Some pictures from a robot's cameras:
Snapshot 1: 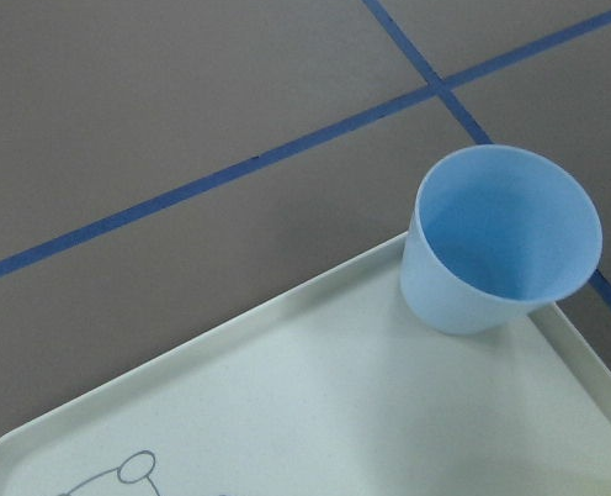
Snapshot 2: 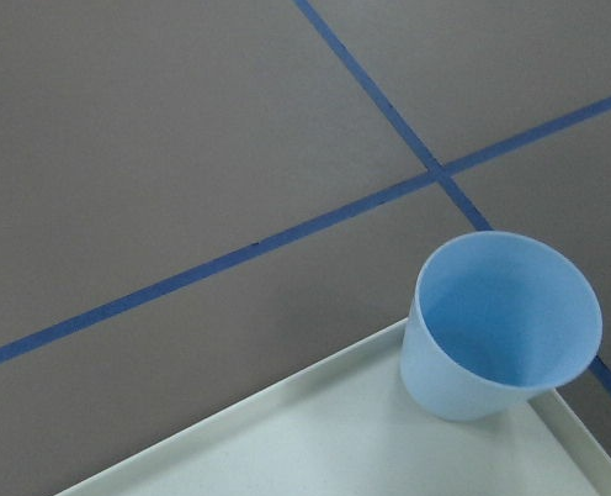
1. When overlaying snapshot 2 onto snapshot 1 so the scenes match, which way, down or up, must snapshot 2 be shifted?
up
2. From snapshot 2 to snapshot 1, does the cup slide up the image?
yes
